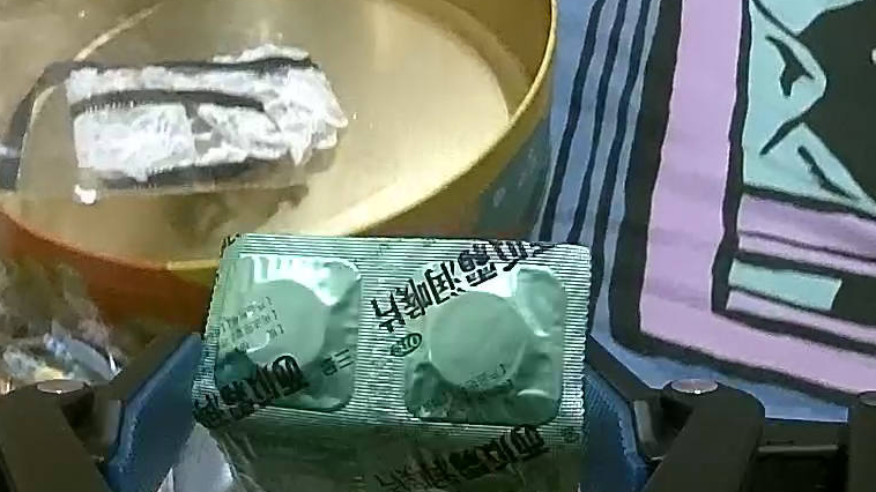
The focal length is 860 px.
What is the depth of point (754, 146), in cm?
39.8
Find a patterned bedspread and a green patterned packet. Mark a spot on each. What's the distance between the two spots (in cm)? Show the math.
Patterned bedspread: at (787, 173), depth ≈ 38.3 cm
Green patterned packet: at (376, 381), depth ≈ 10.9 cm
Difference in the image plane ≈ 19.8 cm
Depth difference = 38.3 - 10.9 = 27.4 cm
Straight-line distance = √(difference in the image plane² + depth difference²) = √(19.8² + 27.4²) = 33.8 cm
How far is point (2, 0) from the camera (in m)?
0.39
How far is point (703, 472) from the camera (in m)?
0.07
